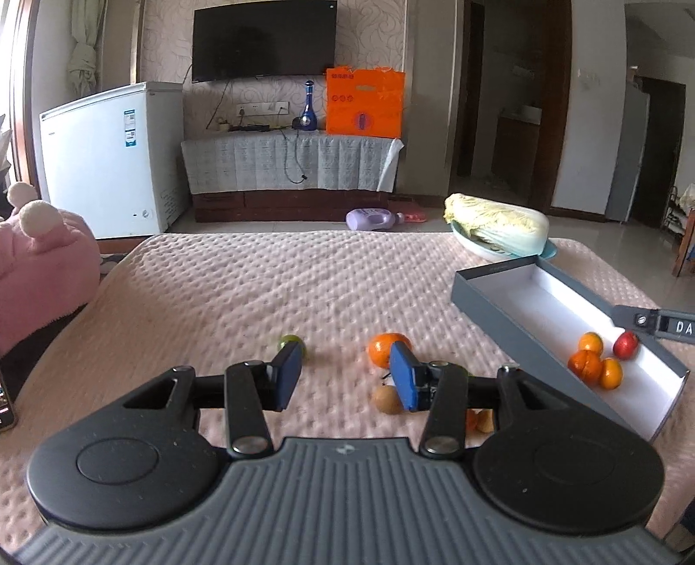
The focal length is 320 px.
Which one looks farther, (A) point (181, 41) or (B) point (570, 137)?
(B) point (570, 137)

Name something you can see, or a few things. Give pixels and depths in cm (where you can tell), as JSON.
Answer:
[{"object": "brown fruit", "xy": [387, 399], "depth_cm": 24.7}, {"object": "green fruit", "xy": [287, 340]}, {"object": "pink plush", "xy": [39, 261]}, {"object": "blue plate", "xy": [475, 245], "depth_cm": 48.6}, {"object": "red fruit", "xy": [625, 344]}]

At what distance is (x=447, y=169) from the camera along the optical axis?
7.155 feet

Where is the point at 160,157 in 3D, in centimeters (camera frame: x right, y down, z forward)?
(-102.9, -64.0, 150.3)

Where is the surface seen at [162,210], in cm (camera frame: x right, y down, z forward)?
(-103.2, -34.8, 158.5)

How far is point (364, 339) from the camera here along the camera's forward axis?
337 mm

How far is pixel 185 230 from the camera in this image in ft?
5.65

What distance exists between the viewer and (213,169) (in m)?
1.67

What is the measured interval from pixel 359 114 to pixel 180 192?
1187 millimetres

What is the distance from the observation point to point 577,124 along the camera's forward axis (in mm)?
2012

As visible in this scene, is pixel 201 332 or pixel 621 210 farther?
pixel 621 210

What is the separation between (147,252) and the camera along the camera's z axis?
47.2 cm

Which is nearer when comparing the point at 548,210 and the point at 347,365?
the point at 347,365

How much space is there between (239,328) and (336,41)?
2.08 m

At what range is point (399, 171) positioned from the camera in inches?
84.22

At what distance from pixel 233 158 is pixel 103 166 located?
2.530ft

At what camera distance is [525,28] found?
8.163 ft

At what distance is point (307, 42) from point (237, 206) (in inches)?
44.34
